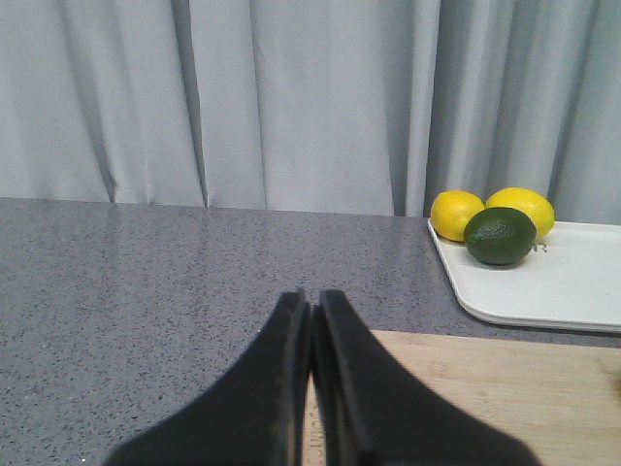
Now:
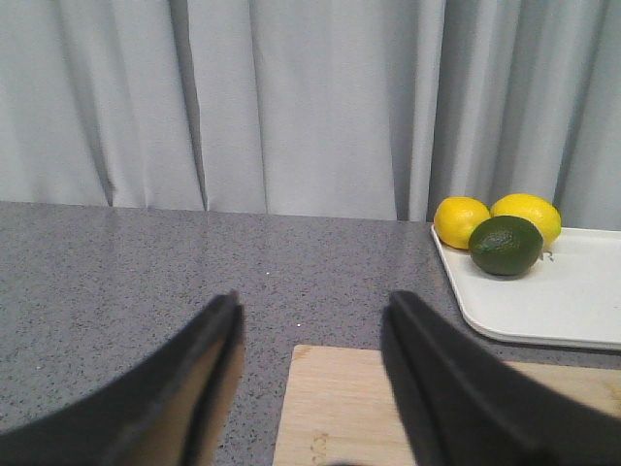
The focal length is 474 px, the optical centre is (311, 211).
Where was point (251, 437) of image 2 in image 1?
hidden
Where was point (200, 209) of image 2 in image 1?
[200, 204]
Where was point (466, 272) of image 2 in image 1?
[461, 262]
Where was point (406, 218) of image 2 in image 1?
[402, 213]
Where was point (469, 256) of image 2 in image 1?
[465, 248]
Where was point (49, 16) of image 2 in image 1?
[54, 15]
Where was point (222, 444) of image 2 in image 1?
hidden
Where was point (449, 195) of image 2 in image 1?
[445, 189]
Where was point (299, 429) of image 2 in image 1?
hidden
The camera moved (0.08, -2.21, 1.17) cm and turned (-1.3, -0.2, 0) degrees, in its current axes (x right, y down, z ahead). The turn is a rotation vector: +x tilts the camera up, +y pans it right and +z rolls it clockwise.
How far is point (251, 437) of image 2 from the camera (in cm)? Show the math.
Same point in image 1: hidden, so can't triangulate
Depth by eye ≈ 31.6 cm
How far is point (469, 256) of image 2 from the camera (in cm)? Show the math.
Same point in image 1: (465, 248)
Lens distortion: small
With the camera's turn undone = (465, 248) rotated by (1.3, 0.2, 0) degrees = (467, 237)
Disparity in y = 237 − 256 = -19 px
Pixels from centre = 237 − 211 = 26 px
Depth = (focal length × move down − pixels from centre × move ahead) / disparity = (474 × (-2.21) − 26 × 1.17) / (-19) = (-1047.54 − 30.42) / (-19) = -1077.96 / (-19) = 56.7 cm
